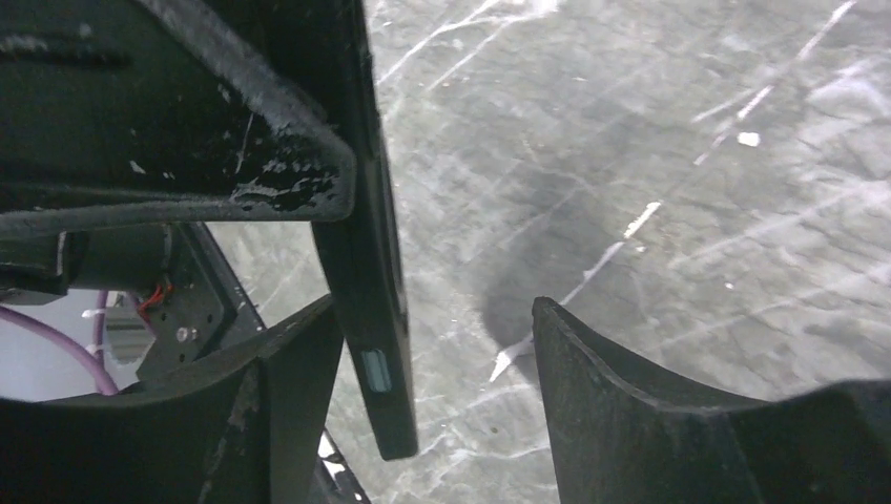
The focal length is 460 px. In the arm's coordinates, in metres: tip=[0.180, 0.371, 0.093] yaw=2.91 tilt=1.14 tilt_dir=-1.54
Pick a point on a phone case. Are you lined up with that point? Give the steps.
Phone case: at (370, 264)
Where the gripper would land if it went straight down: (436, 307)
Offset right in the image: about 0.022 m, ignoring height (the point only appears left of the landing spot because of the viewpoint)
Offset up in the image: about 0.004 m
Image right, in the arm's axes = (cos(yaw), sin(yaw)) = (cos(2.91), sin(2.91)) = (-0.973, 0.230)
Image up, in the arm's axes = (-sin(yaw), cos(yaw)) = (-0.230, -0.973)
Move = offset right * image right + offset up * image up = 0.022 * (-0.973, 0.230) + 0.004 * (-0.230, -0.973) = (-0.022, 0.001) m
Goal = tip + move = (0.180, 0.371) + (-0.022, 0.001) = (0.158, 0.372) m
Length of the move = sqrt((-0.022)^2 + 0.001^2) = 0.022 m
Lined up (within 0.02 m)? 0.022 >= 0.02, so no
